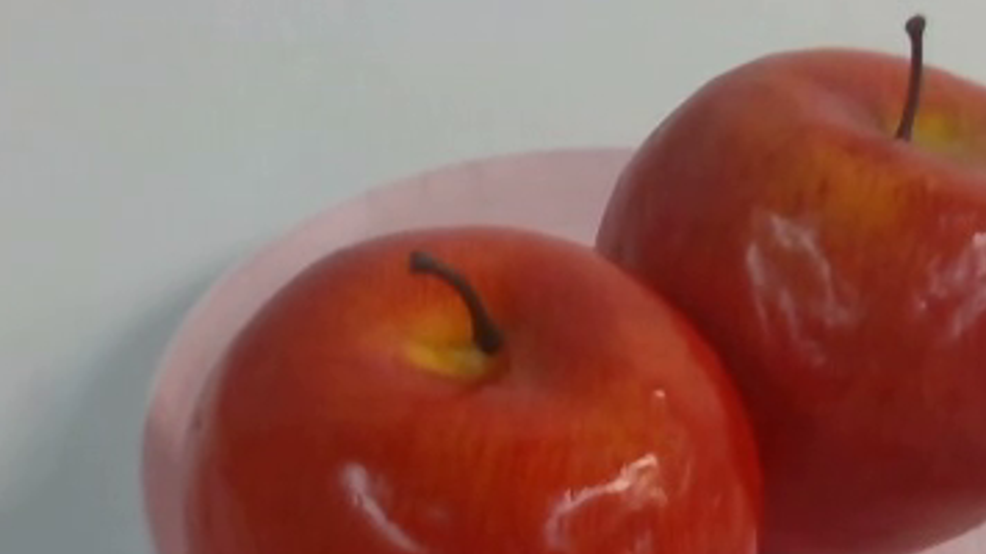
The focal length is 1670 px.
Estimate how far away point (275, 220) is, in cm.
36.7
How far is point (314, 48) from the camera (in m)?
0.422
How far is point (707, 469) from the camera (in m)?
0.212
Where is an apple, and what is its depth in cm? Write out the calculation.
Position in the image: (472, 461)
Opposite edges: (186, 516), (757, 516)
Size in the image = 757 - 186 = 571 px
Real size ~ 7.6 cm
Depth = focal length * real size / size in the image = 1670 * 7.6 / 571 = 22.2 cm
